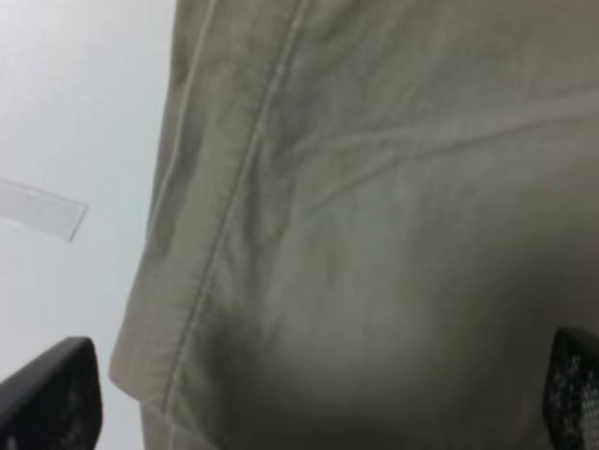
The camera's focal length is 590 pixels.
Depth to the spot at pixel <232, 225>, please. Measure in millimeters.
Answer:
185 millimeters.
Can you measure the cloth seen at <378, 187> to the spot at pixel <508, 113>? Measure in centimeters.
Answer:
4.5 centimeters.
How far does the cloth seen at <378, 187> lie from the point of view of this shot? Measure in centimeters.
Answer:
18.4 centimeters.
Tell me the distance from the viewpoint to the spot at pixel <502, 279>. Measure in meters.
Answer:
0.190 meters.
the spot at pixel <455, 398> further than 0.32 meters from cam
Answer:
No.
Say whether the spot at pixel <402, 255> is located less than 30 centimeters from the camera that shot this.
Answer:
Yes.
